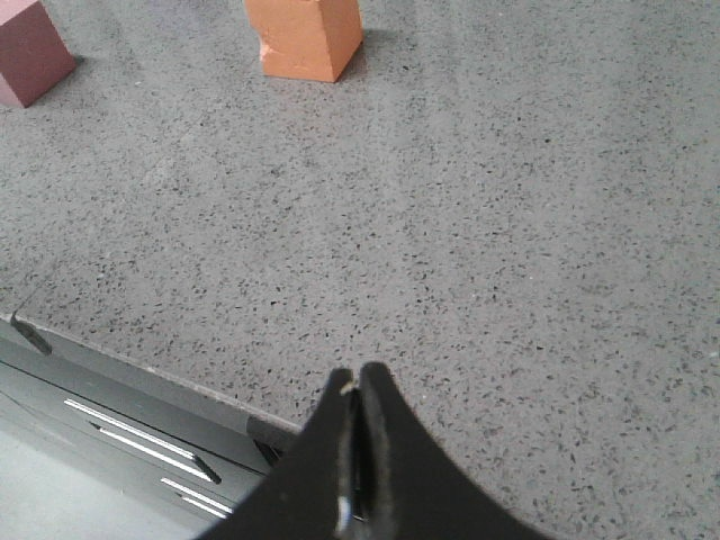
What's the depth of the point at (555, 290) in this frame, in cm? 26.8 cm
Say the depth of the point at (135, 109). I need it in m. 0.422 m
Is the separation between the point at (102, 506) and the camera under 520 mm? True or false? false
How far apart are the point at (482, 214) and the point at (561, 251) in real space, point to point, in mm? 47 mm
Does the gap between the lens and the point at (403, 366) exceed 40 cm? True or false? false
